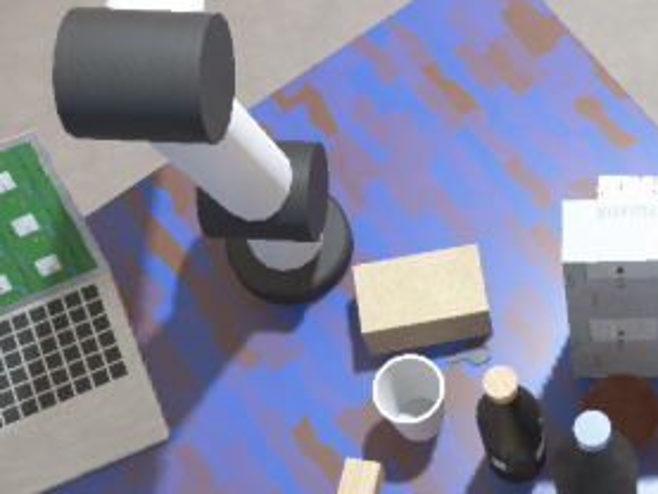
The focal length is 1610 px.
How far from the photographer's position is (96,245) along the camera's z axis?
1751 millimetres

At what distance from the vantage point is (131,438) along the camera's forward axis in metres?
1.690

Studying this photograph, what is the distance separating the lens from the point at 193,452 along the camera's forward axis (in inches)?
66.36

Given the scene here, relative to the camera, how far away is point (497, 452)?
4.986 feet

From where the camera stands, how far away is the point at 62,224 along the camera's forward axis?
5.674 ft

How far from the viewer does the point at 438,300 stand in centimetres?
163.4

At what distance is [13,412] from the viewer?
1.723 m

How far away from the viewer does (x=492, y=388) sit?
1414mm
